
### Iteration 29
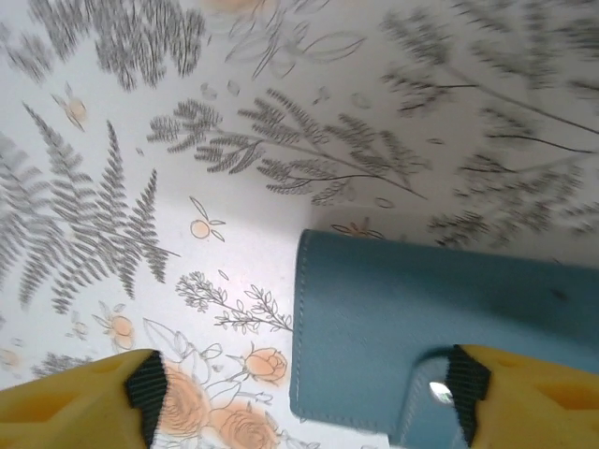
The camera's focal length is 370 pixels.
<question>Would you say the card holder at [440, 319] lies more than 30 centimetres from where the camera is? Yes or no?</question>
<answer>no</answer>
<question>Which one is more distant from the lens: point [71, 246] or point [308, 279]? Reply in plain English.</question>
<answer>Point [71, 246] sits farther back.</answer>
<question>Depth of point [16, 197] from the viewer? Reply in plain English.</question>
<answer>17.2 centimetres or so.</answer>

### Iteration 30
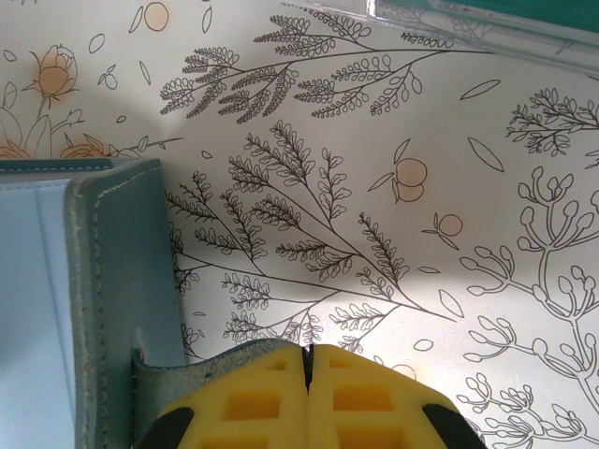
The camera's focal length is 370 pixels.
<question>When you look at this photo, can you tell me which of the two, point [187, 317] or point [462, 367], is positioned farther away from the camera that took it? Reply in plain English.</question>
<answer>point [187, 317]</answer>
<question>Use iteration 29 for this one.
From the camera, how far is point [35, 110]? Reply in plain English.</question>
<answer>About 15.9 centimetres from the camera.</answer>
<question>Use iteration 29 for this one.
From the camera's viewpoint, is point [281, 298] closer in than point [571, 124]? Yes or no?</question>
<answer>no</answer>
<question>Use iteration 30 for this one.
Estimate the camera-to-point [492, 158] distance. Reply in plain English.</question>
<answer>10.6 centimetres.</answer>
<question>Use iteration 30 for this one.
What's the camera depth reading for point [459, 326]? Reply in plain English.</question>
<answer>I'd estimate 11.8 centimetres.</answer>
